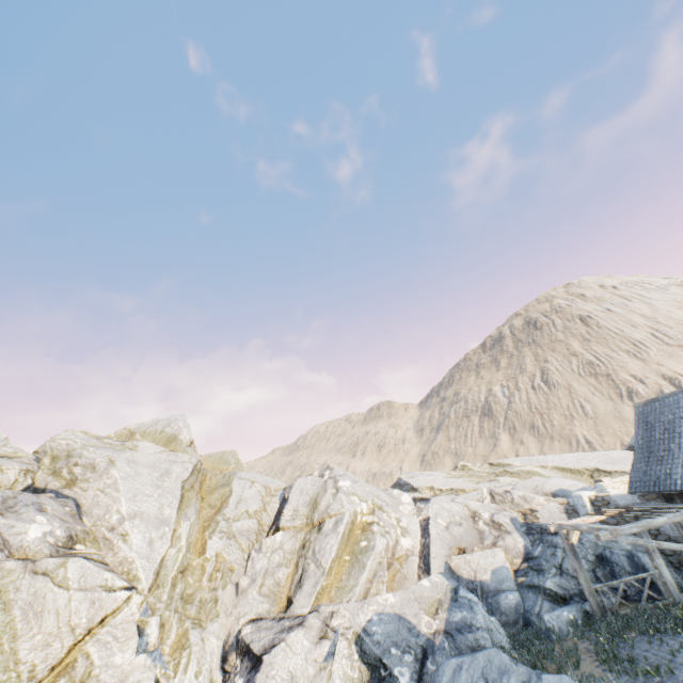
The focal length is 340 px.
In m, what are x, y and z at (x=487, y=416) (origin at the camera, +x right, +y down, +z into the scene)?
(32.05, 16.55, 75.12)

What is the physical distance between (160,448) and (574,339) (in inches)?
3362

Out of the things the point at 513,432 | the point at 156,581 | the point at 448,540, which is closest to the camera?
the point at 156,581

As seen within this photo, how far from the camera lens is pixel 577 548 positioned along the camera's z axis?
578 inches

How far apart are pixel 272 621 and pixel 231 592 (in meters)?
2.61

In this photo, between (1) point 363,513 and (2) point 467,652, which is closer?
(2) point 467,652

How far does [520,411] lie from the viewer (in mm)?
68938

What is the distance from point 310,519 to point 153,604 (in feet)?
22.2

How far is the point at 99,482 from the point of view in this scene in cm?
1504

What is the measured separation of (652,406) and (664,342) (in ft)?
223

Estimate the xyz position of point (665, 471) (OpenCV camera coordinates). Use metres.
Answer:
(11.36, 4.55, 11.98)

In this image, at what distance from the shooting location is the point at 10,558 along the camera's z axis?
11.1m

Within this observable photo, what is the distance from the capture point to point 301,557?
14.7m

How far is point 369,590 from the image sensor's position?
43.1 ft

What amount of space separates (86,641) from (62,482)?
7212 millimetres

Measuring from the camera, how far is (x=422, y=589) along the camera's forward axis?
490 inches

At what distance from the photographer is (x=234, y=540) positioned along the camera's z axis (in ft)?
52.6

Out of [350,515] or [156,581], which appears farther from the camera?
[350,515]

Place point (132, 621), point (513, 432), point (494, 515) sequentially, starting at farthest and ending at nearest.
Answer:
point (513, 432)
point (494, 515)
point (132, 621)

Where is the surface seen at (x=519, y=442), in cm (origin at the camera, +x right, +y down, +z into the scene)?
(3275, 1859, 6294)

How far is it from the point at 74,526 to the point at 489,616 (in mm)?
15450

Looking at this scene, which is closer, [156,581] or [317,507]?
[156,581]

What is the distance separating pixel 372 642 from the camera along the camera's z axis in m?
10.8
